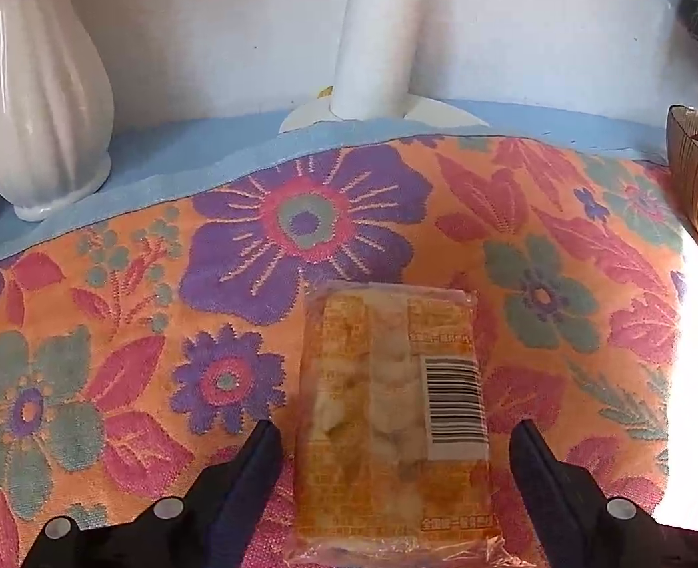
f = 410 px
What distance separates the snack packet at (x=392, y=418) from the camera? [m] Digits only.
0.104
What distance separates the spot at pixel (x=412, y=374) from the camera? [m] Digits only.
0.112
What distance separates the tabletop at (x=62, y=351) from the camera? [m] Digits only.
0.134
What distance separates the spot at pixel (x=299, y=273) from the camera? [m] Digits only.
0.167
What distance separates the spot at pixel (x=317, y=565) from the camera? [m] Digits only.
0.097
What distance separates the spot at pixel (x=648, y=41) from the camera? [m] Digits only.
0.335
